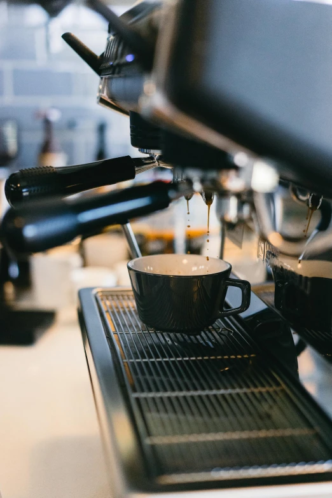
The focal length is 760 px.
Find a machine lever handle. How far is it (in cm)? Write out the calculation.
Pixel: (78, 216)
Endpoints: (2, 235), (173, 192)
Size in the image = sqrt((173 - 2)^2 + (235 - 192)^2) = 176 px
Physical size: about 12.9 cm
Depth = focal length * physical size / size in the image = 760 * 12.9 / 176 = 55.7 cm
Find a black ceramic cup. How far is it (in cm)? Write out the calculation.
Pixel: (183, 291)
Endpoints: (132, 287), (249, 296)
Size in the image = sqrt((249 - 132)^2 + (296 - 287)^2) = 117 px
Physical size: about 10.2 cm
Depth = focal length * physical size / size in the image = 760 * 10.2 / 117 = 66.3 cm
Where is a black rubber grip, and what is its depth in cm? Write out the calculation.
Pixel: (67, 179)
Endpoints: (4, 190), (134, 167)
Size in the image = sqrt((134 - 4)^2 + (190 - 167)^2) = 132 px
Physical size: about 10.9 cm
Depth = focal length * physical size / size in the image = 760 * 10.9 / 132 = 62.8 cm
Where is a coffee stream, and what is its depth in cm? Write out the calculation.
Pixel: (208, 231)
Endpoints: (205, 198), (207, 271)
Size in the image = sqrt((207 - 205)^2 + (271 - 198)^2) = 73 px
Physical size: about 6.4 cm
Depth = focal length * physical size / size in the image = 760 * 6.4 / 73 = 66.6 cm
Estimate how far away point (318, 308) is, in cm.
65.6
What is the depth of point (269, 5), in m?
0.482
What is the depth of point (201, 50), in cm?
46.4
